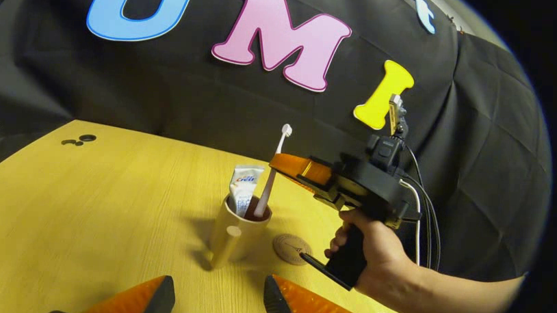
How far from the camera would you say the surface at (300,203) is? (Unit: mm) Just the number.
588
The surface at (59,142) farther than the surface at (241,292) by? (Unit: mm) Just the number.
108
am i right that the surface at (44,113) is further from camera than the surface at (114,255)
Yes
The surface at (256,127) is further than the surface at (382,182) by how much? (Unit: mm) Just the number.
500
